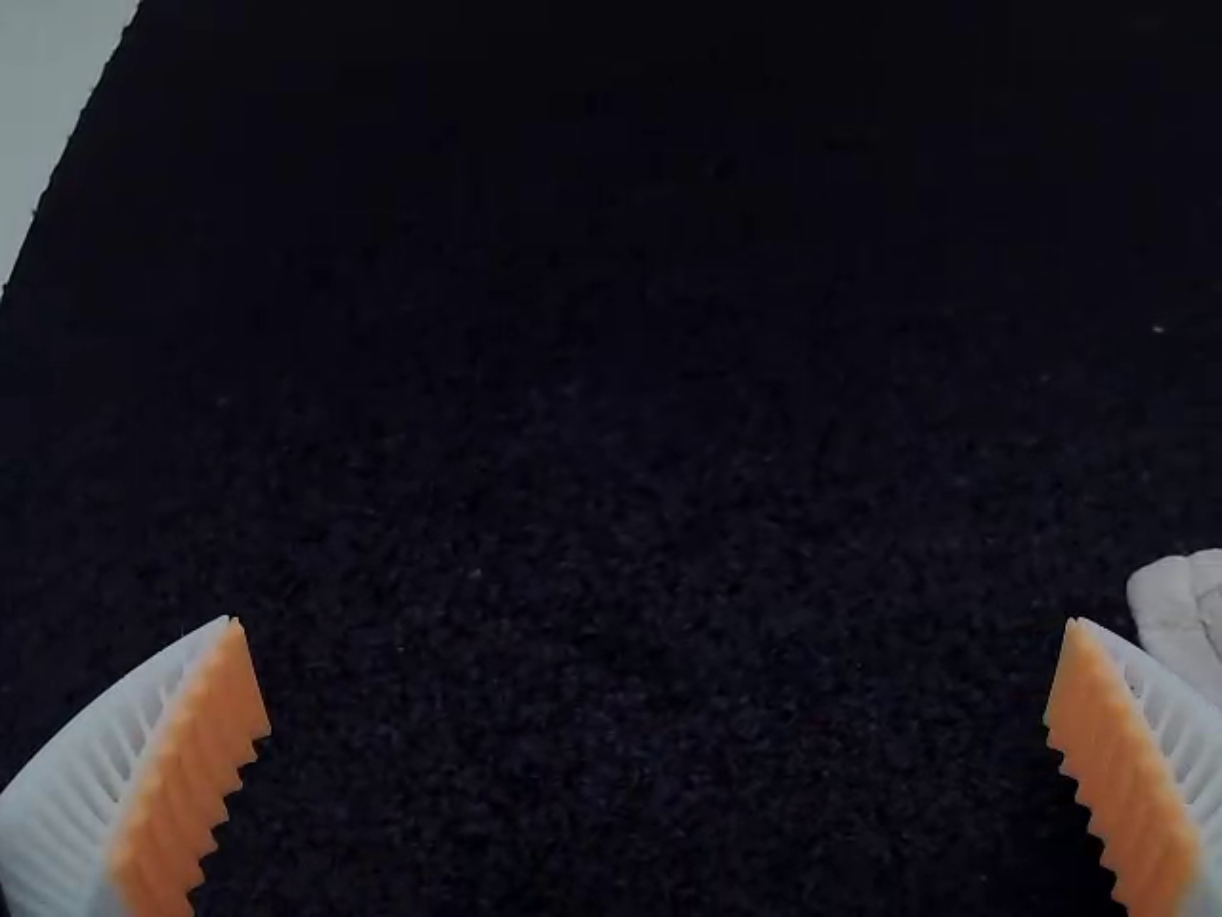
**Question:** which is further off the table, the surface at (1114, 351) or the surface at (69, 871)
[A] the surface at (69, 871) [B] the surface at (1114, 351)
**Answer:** A

